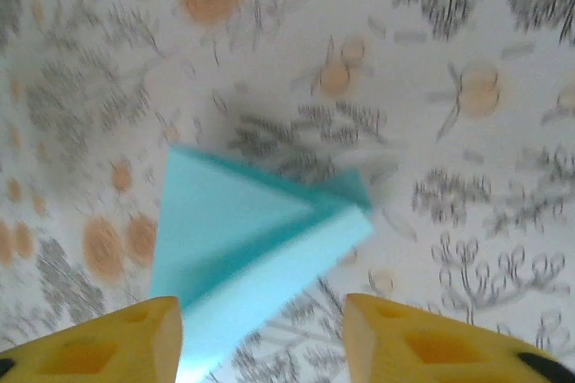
how much to nudge the hand left or right for the plane located at column 246, row 237

Left: 0.5 cm.

How far should the end effector advance along its axis to be level with the plane located at column 246, row 237?
1. 2.3 cm
2. 4.9 cm

2

